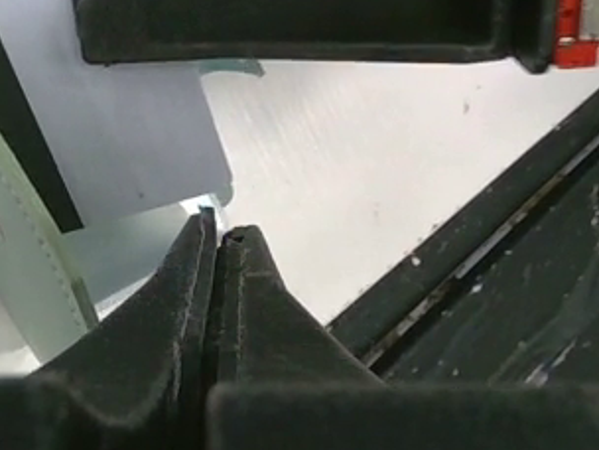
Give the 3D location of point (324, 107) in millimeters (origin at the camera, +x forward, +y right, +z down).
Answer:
(280, 9, -43)

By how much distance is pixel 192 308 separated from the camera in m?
0.100

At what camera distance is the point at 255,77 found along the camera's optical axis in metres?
0.261

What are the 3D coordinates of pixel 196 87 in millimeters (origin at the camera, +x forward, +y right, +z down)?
(157, -21, -28)

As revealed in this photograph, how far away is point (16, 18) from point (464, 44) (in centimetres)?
8.4

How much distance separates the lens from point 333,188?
11.24 inches

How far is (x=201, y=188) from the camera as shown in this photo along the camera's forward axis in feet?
0.551

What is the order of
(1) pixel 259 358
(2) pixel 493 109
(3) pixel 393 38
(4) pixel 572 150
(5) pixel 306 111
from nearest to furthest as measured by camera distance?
1. (1) pixel 259 358
2. (3) pixel 393 38
3. (5) pixel 306 111
4. (2) pixel 493 109
5. (4) pixel 572 150

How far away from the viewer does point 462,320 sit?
33.7 cm

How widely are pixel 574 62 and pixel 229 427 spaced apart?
0.111 m

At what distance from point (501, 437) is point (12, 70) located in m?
0.137

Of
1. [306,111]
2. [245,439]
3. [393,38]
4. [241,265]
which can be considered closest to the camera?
[245,439]

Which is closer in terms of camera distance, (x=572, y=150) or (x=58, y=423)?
(x=58, y=423)

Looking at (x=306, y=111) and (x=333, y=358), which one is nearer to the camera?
(x=333, y=358)

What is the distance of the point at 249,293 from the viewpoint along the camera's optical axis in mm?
106

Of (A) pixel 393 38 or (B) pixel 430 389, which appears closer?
(B) pixel 430 389

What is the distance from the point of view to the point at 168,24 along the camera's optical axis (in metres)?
0.142

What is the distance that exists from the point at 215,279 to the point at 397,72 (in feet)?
0.677

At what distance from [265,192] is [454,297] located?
112 mm

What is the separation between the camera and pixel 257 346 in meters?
0.088

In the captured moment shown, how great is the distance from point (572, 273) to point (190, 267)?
303 millimetres

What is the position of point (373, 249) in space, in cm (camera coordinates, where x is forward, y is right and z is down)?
(30.0, 2.8, 0.9)

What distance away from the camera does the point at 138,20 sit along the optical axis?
0.463 ft
